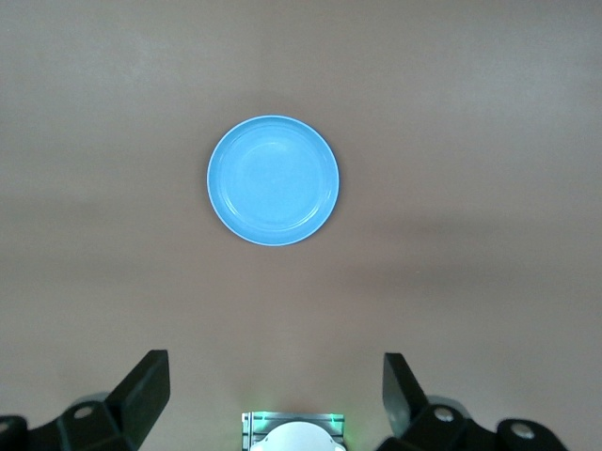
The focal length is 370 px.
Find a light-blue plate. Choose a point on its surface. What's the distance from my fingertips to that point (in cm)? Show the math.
Where the fingertips would meet: at (279, 359), depth: about 16.4 cm
Light-blue plate: at (273, 173), depth: about 56.2 cm
Forward = object depth - fingertip depth = 56.2 - 16.4 = 39.8 cm
Right of the fingertips: about -3.6 cm
Down from the fingertips: about -14.2 cm
Total distance = sqrt(forward^2 + right^2 + down^2) = sqrt(39.8^2 + (-3.6)^2 + (-14.2)^2) = 42.4 cm
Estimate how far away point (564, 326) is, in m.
0.641
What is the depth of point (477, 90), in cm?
54.1
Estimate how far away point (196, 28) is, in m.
0.514
